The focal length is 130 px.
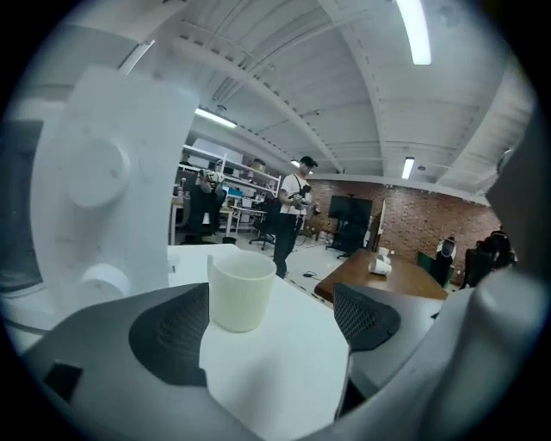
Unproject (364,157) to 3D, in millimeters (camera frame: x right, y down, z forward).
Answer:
(2470, -1769, 3037)

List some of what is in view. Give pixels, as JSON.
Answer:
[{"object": "microwave", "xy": [104, 198]}, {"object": "cup", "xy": [241, 288]}]

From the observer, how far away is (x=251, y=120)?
263.7 cm

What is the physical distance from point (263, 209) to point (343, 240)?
2460 millimetres

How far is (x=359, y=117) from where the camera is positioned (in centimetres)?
176.6

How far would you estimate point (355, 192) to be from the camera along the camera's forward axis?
398.1cm

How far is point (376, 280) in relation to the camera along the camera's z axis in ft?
1.46

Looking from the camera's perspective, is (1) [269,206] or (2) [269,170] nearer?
(1) [269,206]

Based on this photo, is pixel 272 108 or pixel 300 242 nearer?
pixel 272 108

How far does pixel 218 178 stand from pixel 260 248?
5.544 feet

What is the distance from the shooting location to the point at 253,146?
3774 millimetres

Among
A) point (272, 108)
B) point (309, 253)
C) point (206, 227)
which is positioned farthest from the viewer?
point (309, 253)

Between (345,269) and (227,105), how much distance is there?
11.204ft

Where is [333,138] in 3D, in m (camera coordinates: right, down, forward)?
(1.382, -1.984, 2.699)

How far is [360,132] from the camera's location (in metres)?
2.14

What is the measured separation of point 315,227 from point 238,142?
3.99 m

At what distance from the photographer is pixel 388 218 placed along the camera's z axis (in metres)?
3.23

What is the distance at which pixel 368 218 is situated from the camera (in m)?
3.02
